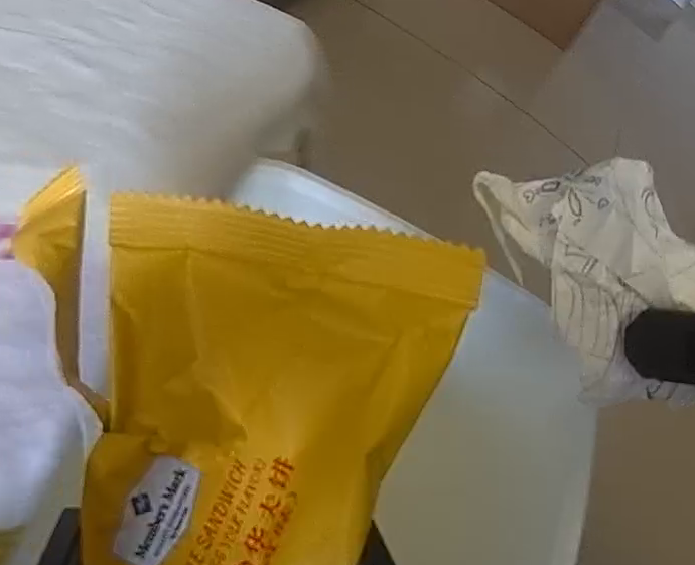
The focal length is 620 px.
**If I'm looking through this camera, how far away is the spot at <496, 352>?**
Close to 0.320 meters.

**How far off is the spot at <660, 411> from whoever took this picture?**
The depth is 0.687 meters.

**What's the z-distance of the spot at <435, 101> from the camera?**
0.810 meters or so.

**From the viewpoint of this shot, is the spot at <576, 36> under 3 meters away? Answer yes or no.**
yes

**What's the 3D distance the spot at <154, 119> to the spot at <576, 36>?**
Estimated: 1.110 meters.

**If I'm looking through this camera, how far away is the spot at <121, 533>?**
It's 0.105 meters away.

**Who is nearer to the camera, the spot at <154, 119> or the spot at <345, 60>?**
The spot at <154, 119>, by the look of it.

